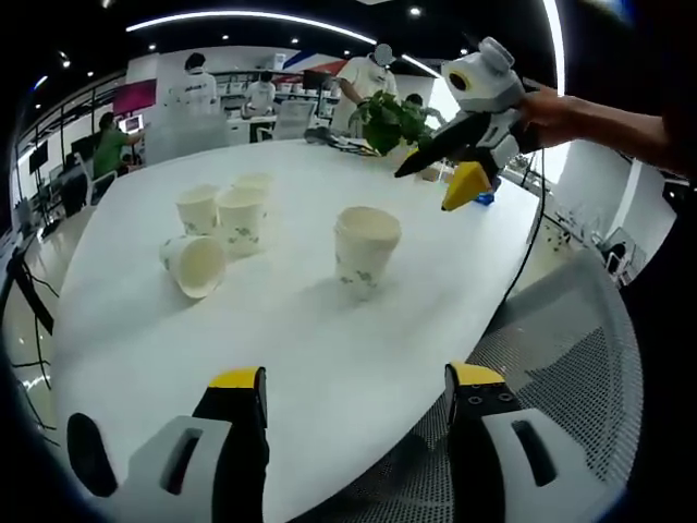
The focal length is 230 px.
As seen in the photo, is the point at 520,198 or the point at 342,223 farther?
the point at 520,198

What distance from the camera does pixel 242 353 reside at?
0.195m

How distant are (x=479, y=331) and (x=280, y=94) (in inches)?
224.80

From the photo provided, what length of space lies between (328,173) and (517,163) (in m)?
3.873

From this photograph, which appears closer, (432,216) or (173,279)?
(173,279)

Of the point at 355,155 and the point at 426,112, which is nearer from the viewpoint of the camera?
the point at 426,112

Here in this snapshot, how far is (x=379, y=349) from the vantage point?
22.9cm

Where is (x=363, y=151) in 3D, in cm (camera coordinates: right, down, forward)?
(4.3, -50.6, 100.7)

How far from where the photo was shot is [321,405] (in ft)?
0.562

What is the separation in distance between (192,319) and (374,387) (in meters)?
0.210

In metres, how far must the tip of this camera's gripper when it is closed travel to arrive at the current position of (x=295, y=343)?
0.116

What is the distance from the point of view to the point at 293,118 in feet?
6.942

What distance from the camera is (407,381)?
0.660 feet

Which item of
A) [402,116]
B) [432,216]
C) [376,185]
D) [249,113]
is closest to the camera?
[432,216]

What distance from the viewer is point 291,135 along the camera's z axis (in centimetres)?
220.8

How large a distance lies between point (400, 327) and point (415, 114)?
75.3 cm

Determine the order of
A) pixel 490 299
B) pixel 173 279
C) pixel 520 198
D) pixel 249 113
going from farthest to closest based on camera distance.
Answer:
1. pixel 249 113
2. pixel 520 198
3. pixel 490 299
4. pixel 173 279

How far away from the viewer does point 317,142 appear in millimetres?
1042

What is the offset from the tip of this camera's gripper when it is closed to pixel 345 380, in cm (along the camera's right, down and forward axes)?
(-0.5, 6.4, 7.1)

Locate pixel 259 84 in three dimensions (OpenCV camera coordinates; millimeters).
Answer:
(-1611, -2979, 2840)

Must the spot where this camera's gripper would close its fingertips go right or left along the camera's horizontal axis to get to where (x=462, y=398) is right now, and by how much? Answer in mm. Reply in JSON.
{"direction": "right", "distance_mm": 46}

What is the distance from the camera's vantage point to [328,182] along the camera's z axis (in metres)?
0.597

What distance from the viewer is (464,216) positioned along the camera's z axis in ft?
1.896

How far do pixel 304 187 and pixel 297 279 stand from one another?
328 millimetres

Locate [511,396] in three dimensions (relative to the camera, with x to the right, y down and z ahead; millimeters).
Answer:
(63, 55, 64)

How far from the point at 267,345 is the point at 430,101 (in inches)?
234.01

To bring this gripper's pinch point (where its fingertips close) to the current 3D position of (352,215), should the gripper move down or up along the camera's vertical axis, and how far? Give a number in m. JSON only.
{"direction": "up", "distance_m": 0.101}
